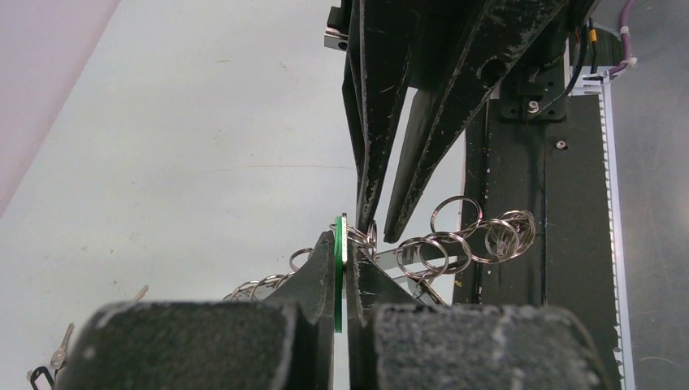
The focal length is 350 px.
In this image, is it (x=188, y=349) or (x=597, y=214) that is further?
(x=597, y=214)

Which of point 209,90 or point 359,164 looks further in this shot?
point 209,90

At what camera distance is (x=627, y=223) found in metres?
0.342

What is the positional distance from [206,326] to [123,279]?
1.710ft

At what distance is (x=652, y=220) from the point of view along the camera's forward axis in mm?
338

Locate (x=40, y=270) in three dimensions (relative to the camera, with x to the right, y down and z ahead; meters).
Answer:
(-0.440, 0.108, 0.497)

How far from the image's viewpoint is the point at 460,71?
0.112 metres

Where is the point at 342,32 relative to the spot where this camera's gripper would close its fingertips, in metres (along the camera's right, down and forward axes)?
(-0.001, -0.094, 0.011)

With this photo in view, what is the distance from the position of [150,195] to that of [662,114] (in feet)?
2.112

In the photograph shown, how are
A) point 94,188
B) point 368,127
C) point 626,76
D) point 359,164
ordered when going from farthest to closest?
1. point 94,188
2. point 626,76
3. point 359,164
4. point 368,127

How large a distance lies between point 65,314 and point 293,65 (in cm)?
46.8

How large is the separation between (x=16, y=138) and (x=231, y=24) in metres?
0.402

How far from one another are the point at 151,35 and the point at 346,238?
2.323 feet

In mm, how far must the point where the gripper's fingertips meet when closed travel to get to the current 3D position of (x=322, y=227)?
275

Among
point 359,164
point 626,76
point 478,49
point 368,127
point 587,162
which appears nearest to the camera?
point 478,49

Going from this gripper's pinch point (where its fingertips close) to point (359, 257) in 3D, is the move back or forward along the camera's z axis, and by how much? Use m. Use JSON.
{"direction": "back", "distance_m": 0.040}

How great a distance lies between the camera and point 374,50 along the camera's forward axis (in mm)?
111

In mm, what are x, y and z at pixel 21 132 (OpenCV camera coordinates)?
(-543, -106, 578)

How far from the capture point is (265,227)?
0.440m

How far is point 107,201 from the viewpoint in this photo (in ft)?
1.696

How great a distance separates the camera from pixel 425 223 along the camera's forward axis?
1.300 ft

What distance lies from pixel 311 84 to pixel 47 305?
0.476 meters

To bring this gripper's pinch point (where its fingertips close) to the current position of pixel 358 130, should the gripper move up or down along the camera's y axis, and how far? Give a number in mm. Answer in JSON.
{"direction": "up", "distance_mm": 50}

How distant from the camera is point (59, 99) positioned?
0.629 meters

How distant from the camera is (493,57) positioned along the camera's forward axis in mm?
107

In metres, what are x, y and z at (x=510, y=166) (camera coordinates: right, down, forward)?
(0.184, -0.032, 0.392)

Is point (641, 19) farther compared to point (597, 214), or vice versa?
point (641, 19)
